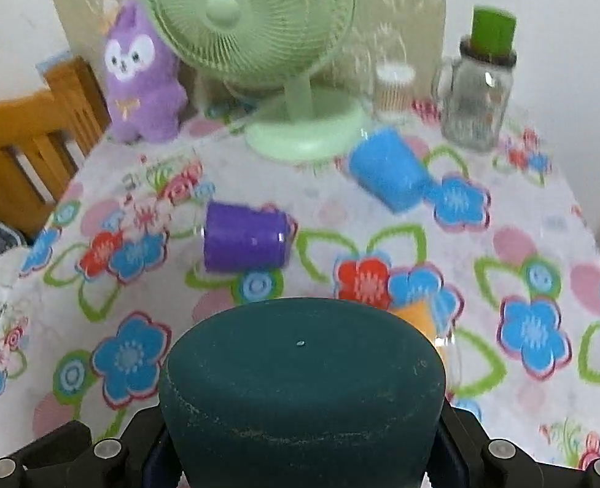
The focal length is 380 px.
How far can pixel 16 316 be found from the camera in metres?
0.35

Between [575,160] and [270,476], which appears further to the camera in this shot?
[575,160]

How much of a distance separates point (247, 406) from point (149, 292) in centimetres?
32.3

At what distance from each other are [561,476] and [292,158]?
0.44 metres

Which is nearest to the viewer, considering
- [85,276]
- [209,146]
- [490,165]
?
[85,276]

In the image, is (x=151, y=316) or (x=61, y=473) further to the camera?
(x=151, y=316)

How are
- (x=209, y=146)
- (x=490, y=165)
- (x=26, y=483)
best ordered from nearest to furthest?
(x=26, y=483)
(x=490, y=165)
(x=209, y=146)

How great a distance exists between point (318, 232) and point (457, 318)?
16.1 cm

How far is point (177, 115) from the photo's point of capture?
0.52 meters

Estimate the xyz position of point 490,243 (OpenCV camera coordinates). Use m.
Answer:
(0.198, -0.004, 0.359)

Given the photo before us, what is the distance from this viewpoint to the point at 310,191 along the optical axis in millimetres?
427

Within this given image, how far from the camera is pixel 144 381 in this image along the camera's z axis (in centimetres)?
29.7

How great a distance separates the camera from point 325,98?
515 mm

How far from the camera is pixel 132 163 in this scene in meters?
0.50

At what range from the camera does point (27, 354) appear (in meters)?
0.32

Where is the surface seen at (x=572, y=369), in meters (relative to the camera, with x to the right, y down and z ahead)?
(0.245, 0.107, 0.261)

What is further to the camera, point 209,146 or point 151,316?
point 209,146

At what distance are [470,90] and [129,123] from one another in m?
0.47

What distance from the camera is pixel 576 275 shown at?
323mm

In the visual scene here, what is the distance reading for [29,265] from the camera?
15.80 inches

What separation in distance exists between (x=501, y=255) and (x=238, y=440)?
0.36 metres

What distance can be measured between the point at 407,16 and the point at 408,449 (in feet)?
1.81

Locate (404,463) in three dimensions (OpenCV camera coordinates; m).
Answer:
(0.023, 0.047, 0.069)
